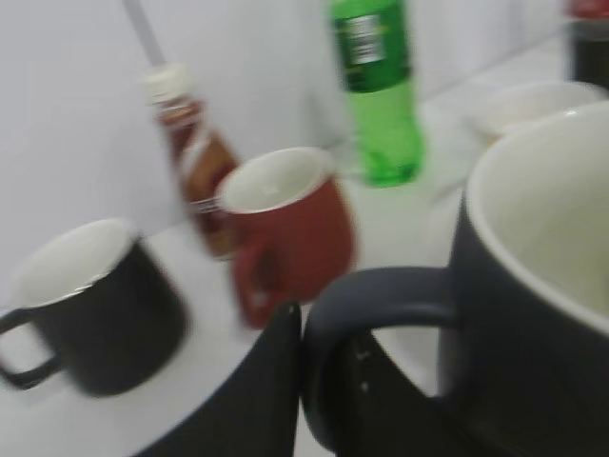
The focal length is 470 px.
(1) From this vantage point, how far off is the spot at (332, 248)?
Solution: 12.3 inches from the camera.
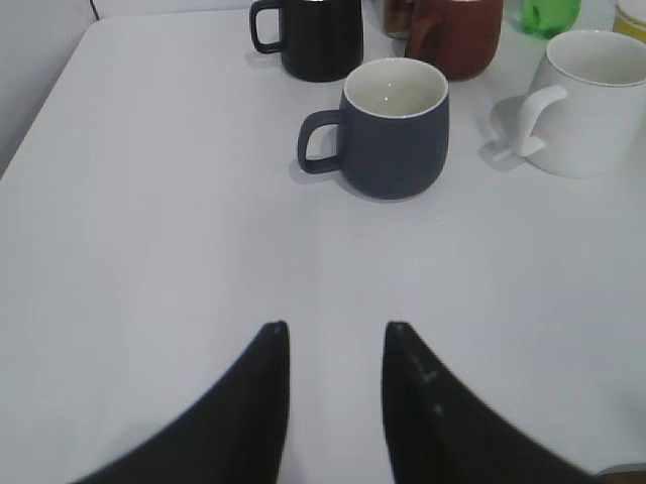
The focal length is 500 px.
(2) From this vantage point, how far off is the spot at (524, 400)?
Solution: 11.2 inches from the camera.
